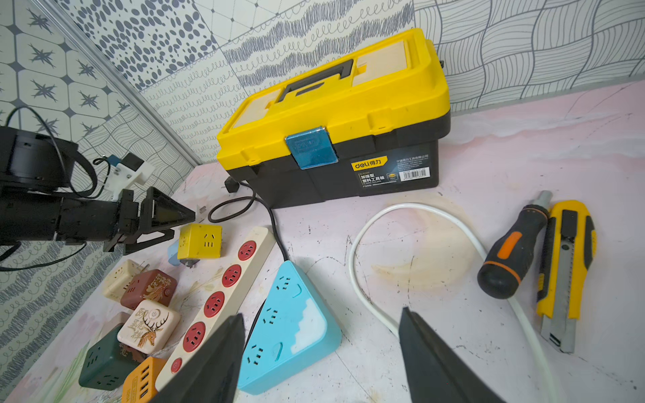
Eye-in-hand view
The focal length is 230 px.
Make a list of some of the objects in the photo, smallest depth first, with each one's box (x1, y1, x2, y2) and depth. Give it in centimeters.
1. black orange screwdriver: [477, 190, 552, 299]; 22.2 cm
2. yellow utility knife: [537, 200, 596, 353]; 23.0 cm
3. blue triangular power strip: [238, 261, 341, 395]; 26.4 cm
4. yellow black toolbox: [217, 29, 450, 208]; 28.1 cm
5. yellow cube socket: [121, 357, 167, 403]; 31.2 cm
6. dark green box: [79, 324, 146, 391]; 33.3 cm
7. white deer print box: [117, 299, 181, 354]; 34.3 cm
8. white power strip: [155, 227, 275, 391]; 35.4 cm
9. yellow cube socket: [177, 223, 222, 260]; 41.6 cm
10. dark red box: [120, 269, 177, 310]; 42.1 cm

